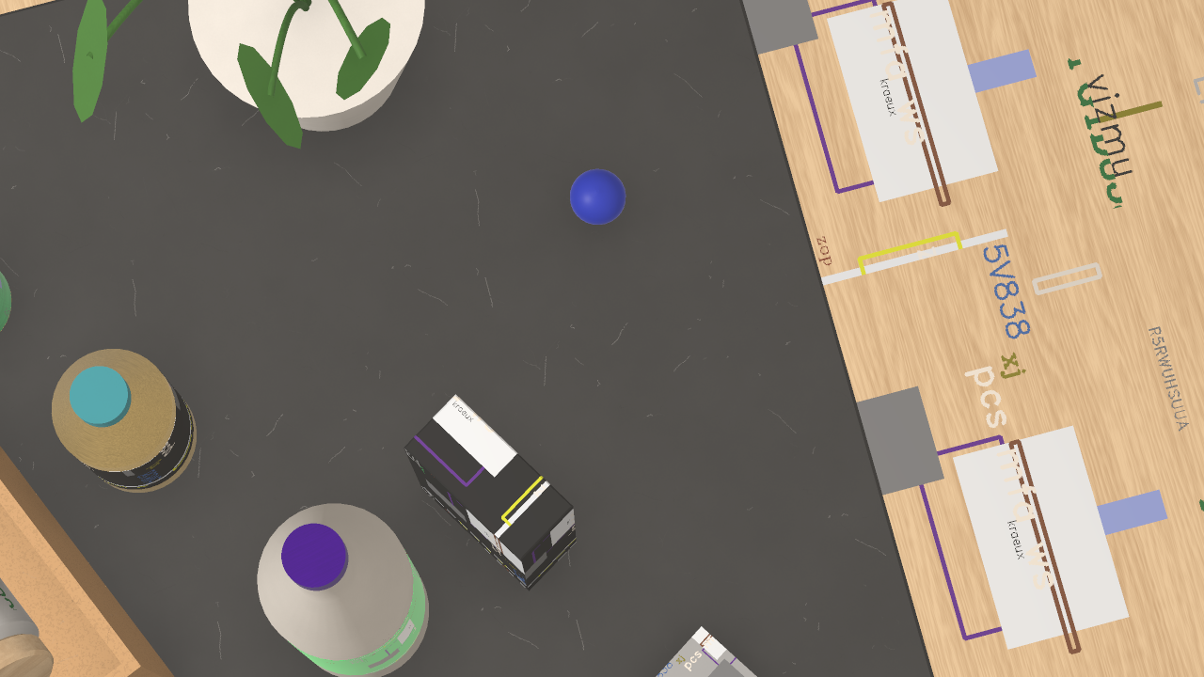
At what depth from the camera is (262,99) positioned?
1.713 m

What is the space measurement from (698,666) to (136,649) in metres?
0.311

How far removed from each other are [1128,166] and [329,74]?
1183 mm

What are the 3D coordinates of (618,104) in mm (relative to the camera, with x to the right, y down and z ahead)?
(9, -132, 1920)

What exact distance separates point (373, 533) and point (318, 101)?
26.1cm

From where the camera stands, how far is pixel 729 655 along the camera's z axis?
1857 mm

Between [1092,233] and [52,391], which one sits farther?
[1092,233]

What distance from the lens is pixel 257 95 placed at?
1.711 meters

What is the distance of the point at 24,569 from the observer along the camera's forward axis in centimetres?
187.4

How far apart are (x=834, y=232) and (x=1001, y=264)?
14.1 cm

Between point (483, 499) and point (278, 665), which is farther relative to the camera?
point (278, 665)

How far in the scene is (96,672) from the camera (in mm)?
1865

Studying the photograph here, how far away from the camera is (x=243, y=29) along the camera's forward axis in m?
1.811

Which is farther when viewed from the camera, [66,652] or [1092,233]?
[1092,233]

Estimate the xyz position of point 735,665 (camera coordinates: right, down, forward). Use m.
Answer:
(0.073, 0.179, 1.856)

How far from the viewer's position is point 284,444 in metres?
1.889

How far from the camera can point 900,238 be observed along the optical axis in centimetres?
282.4
